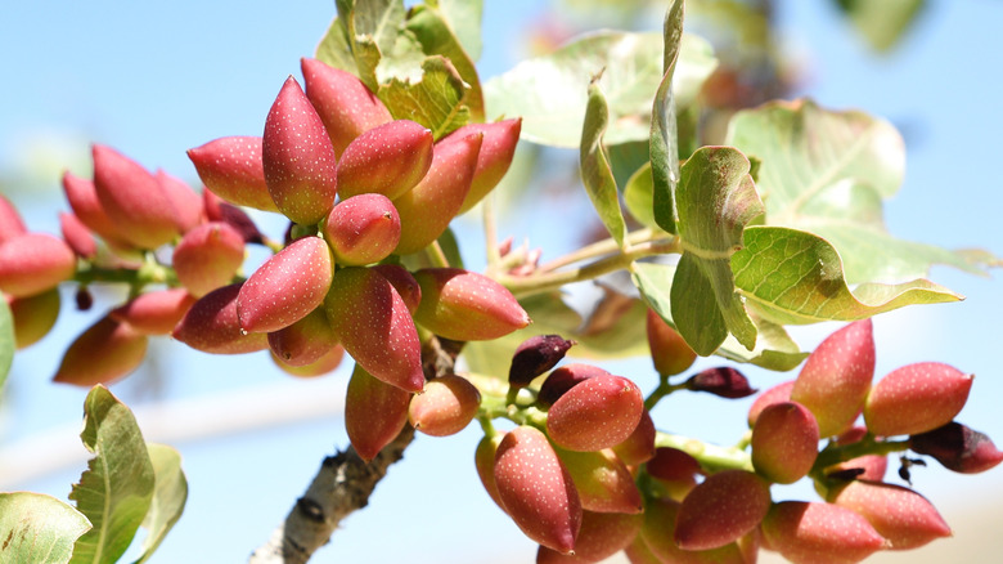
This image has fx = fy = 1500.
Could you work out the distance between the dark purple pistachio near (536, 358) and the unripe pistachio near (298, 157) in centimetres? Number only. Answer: 5.4
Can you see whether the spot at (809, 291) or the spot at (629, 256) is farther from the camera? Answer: spot at (629, 256)
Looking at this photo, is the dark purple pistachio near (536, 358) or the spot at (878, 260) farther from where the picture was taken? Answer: spot at (878, 260)
